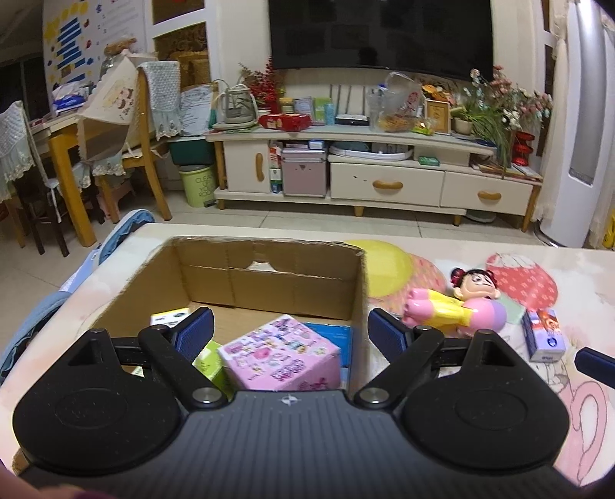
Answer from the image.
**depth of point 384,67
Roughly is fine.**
Approximately 115 cm.

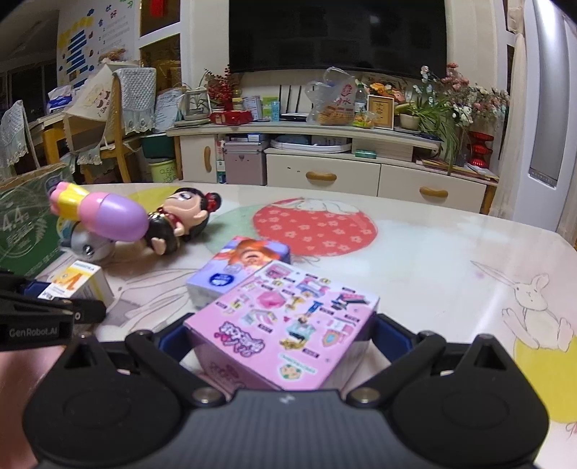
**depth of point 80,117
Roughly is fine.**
Approximately 100 cm.

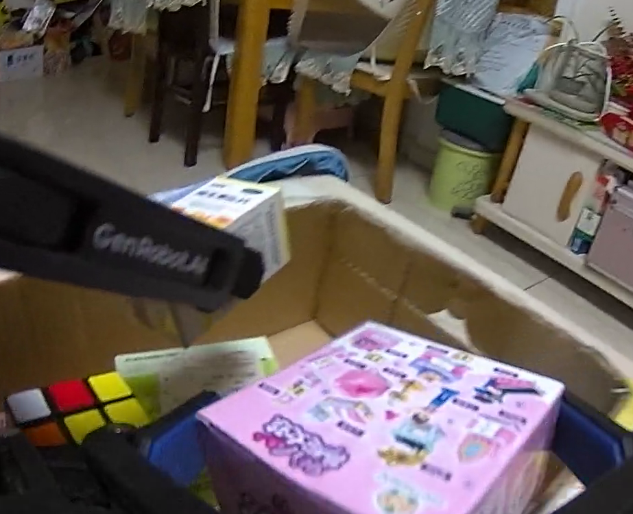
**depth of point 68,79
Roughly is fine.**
Approximately 265 cm.

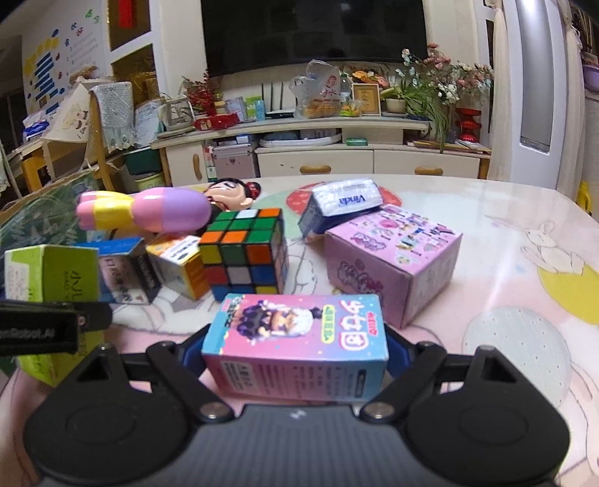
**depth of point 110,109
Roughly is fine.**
Approximately 108 cm.

